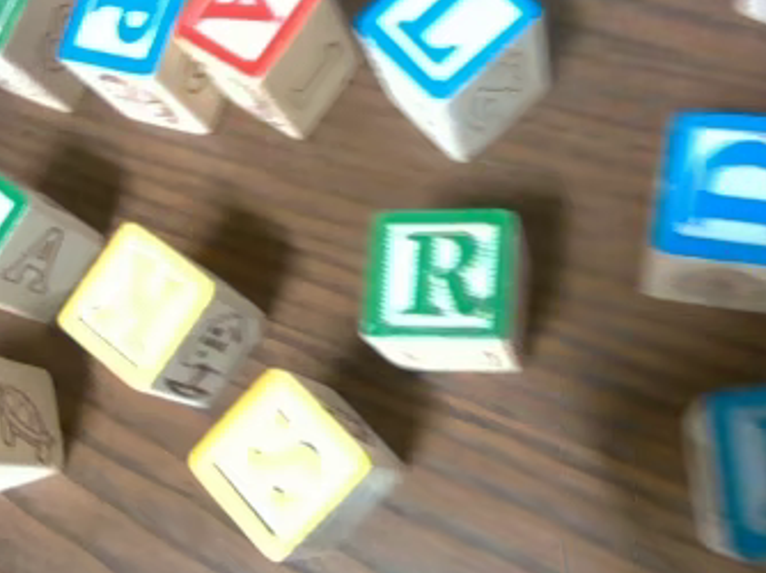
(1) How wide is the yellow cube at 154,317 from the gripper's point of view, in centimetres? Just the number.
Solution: 4.0
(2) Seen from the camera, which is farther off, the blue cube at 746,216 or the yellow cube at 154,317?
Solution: yellow cube
